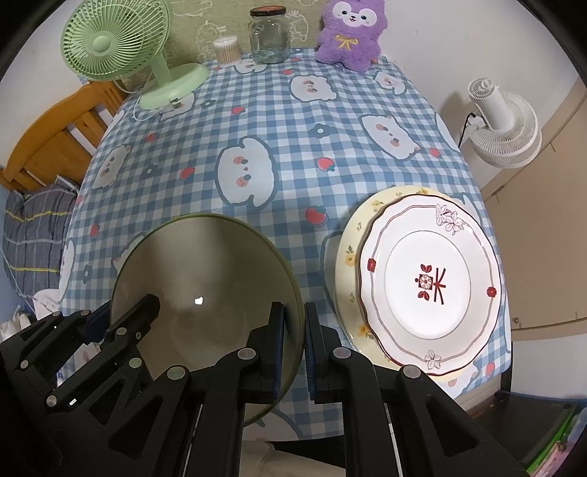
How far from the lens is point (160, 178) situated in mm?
277

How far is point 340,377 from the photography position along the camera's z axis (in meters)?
0.069

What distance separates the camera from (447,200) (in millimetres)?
201

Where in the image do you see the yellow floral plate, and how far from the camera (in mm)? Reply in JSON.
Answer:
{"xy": [349, 257], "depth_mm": 193}

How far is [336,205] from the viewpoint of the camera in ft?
0.838

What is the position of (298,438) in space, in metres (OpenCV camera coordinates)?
(0.007, 0.198, 0.180)

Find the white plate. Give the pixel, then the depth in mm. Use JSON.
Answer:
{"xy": [429, 282], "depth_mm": 201}

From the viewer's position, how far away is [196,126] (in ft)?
1.006

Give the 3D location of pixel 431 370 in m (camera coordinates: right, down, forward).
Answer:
(0.123, 0.104, 0.151)

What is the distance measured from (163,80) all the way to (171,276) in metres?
0.473

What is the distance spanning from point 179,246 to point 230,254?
3.6 centimetres

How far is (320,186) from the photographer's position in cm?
26.4

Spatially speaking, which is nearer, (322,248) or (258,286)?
(258,286)

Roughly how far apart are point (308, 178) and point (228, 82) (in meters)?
0.302

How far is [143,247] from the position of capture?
0.126 m

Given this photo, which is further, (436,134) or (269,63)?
(269,63)

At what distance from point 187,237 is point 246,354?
92mm

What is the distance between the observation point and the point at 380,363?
0.529ft

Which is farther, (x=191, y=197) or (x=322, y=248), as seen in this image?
(x=191, y=197)

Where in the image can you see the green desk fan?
(109, 40)
